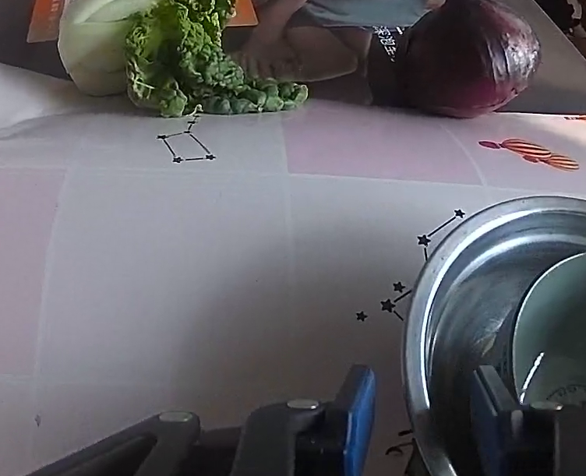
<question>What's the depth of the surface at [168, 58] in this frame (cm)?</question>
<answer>About 32.2 cm from the camera.</answer>
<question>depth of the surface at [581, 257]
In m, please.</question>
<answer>About 0.186 m from the camera.</answer>
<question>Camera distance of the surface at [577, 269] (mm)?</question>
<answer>I'd estimate 187 mm.</answer>
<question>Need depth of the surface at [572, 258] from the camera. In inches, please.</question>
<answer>That's 7.3 in.</answer>
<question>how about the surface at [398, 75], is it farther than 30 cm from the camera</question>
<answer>Yes</answer>
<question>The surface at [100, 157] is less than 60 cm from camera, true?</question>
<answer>Yes</answer>
